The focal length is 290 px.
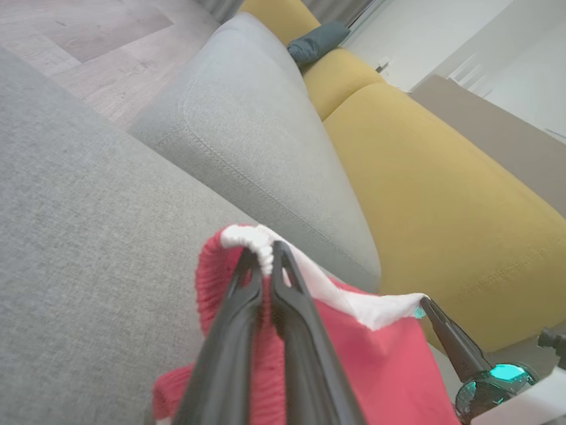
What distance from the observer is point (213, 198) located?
0.926 ft

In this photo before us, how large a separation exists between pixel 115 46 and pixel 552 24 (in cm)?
211.9

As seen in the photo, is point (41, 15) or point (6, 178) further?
point (41, 15)

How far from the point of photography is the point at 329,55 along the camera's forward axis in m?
2.01

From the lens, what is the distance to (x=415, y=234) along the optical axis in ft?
2.31

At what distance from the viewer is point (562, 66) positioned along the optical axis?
1.38m

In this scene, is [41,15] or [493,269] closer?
[493,269]

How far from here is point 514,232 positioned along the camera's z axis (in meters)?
0.56

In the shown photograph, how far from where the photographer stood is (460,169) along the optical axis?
73.3 cm

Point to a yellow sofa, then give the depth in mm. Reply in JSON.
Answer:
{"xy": [447, 189], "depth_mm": 715}

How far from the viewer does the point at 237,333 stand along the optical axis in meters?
0.07

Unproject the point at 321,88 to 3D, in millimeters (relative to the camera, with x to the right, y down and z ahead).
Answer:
(219, -719, 1720)

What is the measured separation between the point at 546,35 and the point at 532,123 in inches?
24.64

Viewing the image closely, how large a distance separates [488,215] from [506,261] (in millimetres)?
107

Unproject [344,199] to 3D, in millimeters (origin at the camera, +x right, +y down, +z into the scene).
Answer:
(135, -28, 650)

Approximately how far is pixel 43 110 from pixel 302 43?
226.2 centimetres

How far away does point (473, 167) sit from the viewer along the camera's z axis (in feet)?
2.36

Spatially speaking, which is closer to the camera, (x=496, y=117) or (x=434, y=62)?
(x=496, y=117)
